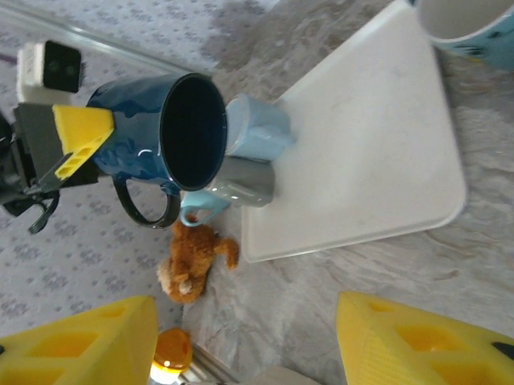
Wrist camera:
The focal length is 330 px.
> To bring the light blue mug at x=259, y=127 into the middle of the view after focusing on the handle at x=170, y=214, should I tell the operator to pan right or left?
right
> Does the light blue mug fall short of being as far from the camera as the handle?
no
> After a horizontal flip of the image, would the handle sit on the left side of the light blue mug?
no
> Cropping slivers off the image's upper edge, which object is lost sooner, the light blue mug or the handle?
the light blue mug
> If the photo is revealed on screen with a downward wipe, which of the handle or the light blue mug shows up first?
the light blue mug
